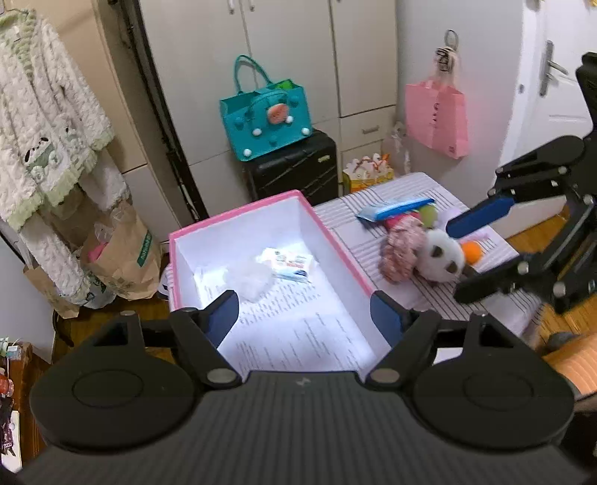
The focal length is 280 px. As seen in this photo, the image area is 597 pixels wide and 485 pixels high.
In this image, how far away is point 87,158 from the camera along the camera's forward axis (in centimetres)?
72.2

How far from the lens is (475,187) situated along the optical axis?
982 mm

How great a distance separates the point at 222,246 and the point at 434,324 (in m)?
0.376

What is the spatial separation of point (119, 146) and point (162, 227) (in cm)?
47.4

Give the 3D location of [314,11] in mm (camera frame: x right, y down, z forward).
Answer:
(50, -846, 833)

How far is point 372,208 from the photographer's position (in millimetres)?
480

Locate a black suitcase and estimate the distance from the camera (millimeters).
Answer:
[295,168], 995 millimeters

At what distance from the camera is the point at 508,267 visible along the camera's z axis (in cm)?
12.1

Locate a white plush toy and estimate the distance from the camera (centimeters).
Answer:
(440, 254), 35.9 centimeters

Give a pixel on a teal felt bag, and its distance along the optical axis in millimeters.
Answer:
(267, 116), 858 millimeters

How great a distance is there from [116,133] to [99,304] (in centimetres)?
74.5

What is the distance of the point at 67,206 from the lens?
3.045 ft

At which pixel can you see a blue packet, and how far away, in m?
(396,209), 0.452 m

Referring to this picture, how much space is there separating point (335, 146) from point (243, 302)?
789 millimetres

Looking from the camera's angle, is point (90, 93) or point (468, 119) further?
point (468, 119)

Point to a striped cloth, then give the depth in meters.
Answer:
[373,243], 0.473 meters

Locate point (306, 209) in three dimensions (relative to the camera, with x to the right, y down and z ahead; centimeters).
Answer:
(0.8, -3.0, 39.6)

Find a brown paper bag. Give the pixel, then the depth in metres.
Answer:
(123, 254), 0.905 metres

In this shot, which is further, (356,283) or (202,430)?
(356,283)

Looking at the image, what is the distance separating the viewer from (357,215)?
51.4 centimetres

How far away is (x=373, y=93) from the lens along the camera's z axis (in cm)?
118.5

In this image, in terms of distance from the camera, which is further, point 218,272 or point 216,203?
point 216,203

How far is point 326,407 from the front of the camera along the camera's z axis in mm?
49
